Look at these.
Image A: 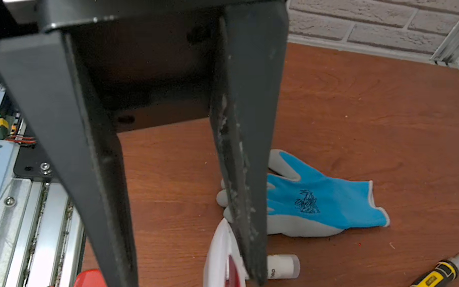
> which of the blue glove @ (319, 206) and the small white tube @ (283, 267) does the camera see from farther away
blue glove
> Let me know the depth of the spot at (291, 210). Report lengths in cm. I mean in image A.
42.4
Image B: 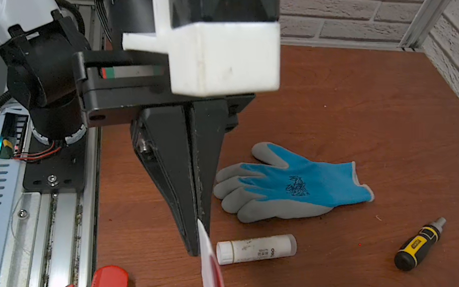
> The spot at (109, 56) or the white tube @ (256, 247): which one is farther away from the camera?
white tube @ (256, 247)
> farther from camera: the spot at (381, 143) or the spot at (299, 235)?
spot at (381, 143)
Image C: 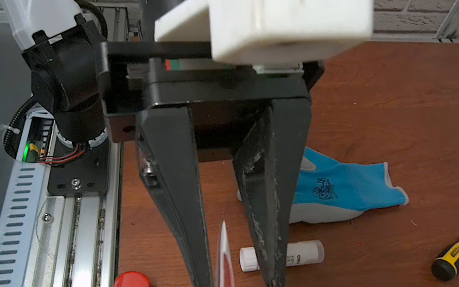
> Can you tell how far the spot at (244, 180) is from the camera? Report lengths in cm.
18.5
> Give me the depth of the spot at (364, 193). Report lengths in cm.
46.0
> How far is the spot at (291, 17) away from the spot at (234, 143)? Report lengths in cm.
11.8
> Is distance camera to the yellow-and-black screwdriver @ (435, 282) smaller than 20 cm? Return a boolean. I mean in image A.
False
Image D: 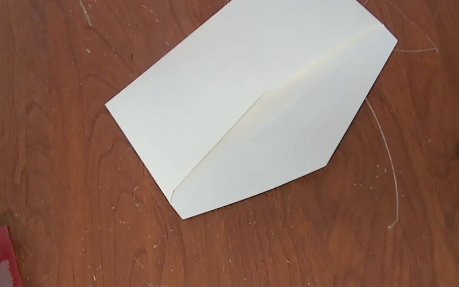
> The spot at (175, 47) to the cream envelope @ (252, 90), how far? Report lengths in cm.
8.4
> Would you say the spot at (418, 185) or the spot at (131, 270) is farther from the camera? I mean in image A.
spot at (418, 185)
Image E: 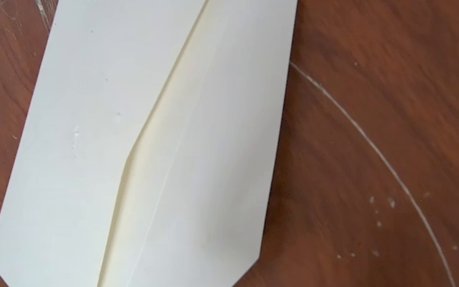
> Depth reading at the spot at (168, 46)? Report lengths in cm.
15.4
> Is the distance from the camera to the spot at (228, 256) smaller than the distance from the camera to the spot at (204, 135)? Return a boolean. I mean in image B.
False
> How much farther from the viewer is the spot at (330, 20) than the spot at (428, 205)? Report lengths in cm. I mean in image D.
6.1
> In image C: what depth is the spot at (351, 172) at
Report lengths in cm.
48.0
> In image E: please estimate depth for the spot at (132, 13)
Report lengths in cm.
16.9
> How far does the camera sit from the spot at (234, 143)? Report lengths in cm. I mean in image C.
18.7
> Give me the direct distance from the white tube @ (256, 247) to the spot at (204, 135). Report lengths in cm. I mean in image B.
25.1
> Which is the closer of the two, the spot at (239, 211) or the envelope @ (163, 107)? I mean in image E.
spot at (239, 211)
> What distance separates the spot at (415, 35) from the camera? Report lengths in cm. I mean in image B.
88.1
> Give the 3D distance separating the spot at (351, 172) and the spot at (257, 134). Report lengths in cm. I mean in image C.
35.3
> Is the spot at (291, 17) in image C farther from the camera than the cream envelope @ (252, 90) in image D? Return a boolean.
False
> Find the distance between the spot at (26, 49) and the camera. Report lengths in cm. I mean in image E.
21.5
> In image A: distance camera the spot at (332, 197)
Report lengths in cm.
45.6
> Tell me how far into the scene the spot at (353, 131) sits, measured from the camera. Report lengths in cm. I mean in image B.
60.7
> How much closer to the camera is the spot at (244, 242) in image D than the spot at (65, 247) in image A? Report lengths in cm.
10.0
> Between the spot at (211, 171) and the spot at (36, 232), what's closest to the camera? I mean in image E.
spot at (211, 171)
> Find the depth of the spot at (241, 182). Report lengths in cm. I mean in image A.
10.4
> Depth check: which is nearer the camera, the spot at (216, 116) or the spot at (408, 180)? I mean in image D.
spot at (408, 180)
